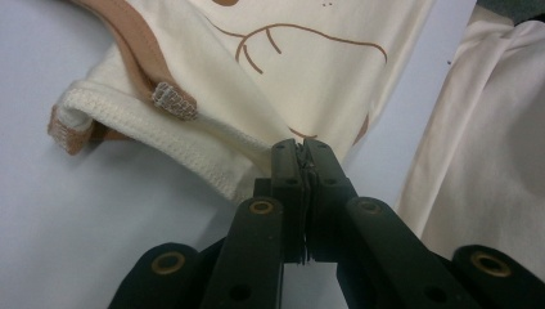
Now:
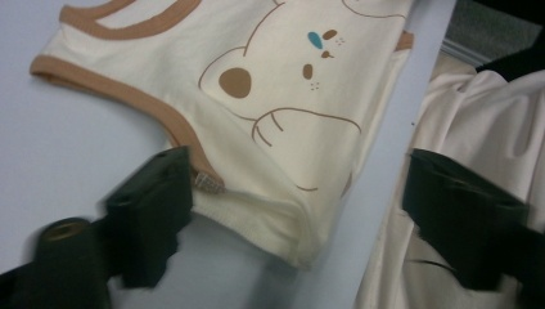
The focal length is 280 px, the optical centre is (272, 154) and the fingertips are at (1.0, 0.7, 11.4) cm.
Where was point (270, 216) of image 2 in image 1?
[252, 163]
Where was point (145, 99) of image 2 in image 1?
out of view
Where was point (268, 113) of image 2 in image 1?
[261, 29]
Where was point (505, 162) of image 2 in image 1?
out of view
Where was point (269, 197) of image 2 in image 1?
[254, 137]
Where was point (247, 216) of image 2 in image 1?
[220, 159]
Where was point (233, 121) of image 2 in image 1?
[212, 33]
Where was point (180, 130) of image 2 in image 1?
[133, 30]
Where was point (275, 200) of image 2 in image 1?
[262, 142]
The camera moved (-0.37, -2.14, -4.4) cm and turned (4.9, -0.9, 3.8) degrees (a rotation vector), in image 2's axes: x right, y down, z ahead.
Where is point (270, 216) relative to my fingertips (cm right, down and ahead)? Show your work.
Same point in image 1: (252, 163)
Lens distortion: small
Without the rotation = (252, 163) rotated by (-4.9, 0.9, -3.8) degrees = (258, 188)
Shift in y = 188 − 216 = -28 px
Pixels from centre = 188 − 154 = 34 px
Depth = (focal length × move down − pixels from centre × move ahead) ÷ shift = (280 × (-2.14) − 34 × (-4.4)) ÷ (-28) = (-599.2 − (-149.6)) ÷ (-28) = -449.6 ÷ (-28) = 16.1 cm
Right of the camera = (x − centre x) × depth ÷ focal length = (270 − 272) × 16.1 ÷ 280 = -0.1 cm
Down from the camera = (y − centre y) × depth ÷ focal length = (216 − 154) × 16.1 ÷ 280 = 3.6 cm
Offset = (right, down, depth) − fingertips = (-0.1, 3.6, 16.1) − (1.0, 0.7, 11.4) = (-1.1, 2.9, 4.7) cm
Would closing now pinch that exact spot? no
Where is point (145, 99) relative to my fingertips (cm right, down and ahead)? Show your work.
Same point in image 1: out of view, so can't triangulate
Depth by eye ≈ 16.8 cm
Right of the camera = (x − centre x) × depth ÷ focal length = (145 − 272) × 16.8 ÷ 280 = -7.6 cm
Down from the camera = (y − centre y) × depth ÷ focal length = (99 − 154) × 16.8 ÷ 280 = -3.3 cm
Offset = (right, down, depth) − fingertips = (-7.6, -3.3, 16.8) − (1.0, 0.7, 11.4) = (-8.6, -4.0, 5.4) cm
Would closing now pinch that exact spot? no
